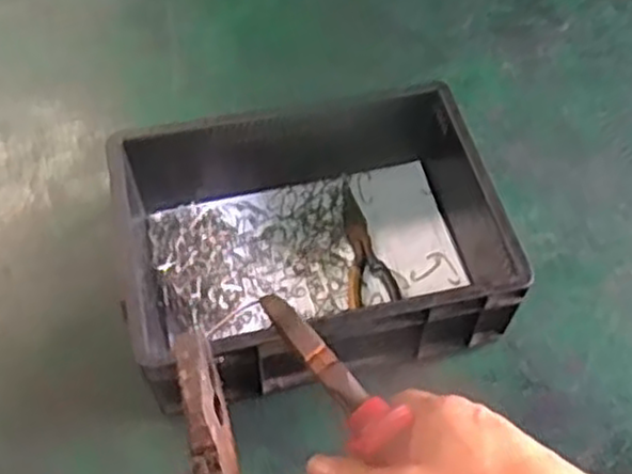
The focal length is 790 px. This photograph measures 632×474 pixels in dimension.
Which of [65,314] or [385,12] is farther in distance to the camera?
[385,12]

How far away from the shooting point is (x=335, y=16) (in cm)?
102.5

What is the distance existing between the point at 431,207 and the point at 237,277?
0.22 m

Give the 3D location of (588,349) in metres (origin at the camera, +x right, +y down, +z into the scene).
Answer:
(0.261, 0.108, 0.748)

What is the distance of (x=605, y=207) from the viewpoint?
0.86 m

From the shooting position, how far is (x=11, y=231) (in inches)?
32.48

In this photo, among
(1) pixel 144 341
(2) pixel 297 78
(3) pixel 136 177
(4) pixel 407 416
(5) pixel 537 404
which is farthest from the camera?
(2) pixel 297 78

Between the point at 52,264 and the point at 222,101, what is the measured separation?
27.2cm

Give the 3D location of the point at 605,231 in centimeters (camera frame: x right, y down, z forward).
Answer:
(31.1, -0.6, 83.9)

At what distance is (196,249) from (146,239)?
2.30 inches

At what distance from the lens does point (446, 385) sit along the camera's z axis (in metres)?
0.72

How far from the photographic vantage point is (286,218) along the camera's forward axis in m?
0.83

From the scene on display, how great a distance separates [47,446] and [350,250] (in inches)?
13.16

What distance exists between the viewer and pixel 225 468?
12.12 inches

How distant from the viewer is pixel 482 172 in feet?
2.37

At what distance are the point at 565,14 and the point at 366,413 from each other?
2.691ft

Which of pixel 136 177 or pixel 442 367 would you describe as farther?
pixel 136 177

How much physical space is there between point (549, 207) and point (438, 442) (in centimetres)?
60.2

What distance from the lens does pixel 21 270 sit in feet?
2.63

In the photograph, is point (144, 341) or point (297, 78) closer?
point (144, 341)

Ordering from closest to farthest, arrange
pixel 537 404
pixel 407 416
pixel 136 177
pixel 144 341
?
pixel 407 416
pixel 144 341
pixel 537 404
pixel 136 177

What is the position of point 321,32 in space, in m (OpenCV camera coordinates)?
(0.008, -0.261, 1.009)

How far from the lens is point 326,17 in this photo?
1023mm
